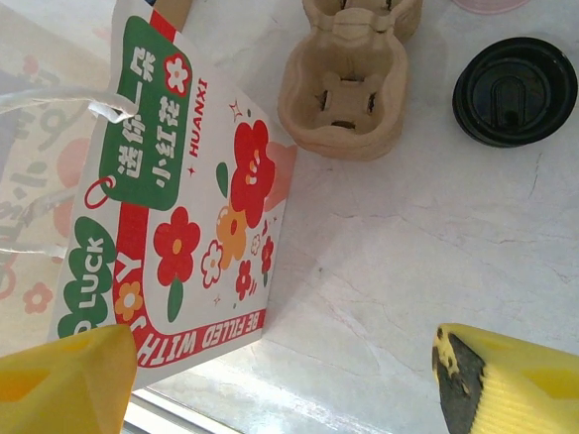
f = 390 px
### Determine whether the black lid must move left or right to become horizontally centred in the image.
left

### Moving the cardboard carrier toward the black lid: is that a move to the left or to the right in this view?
right

